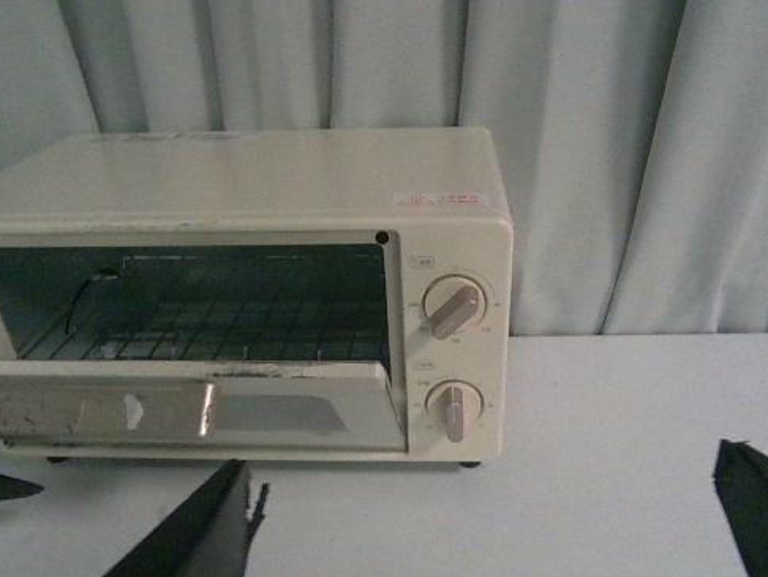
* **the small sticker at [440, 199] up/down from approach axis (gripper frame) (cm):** 4.5 down
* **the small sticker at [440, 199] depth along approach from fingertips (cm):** 25.9
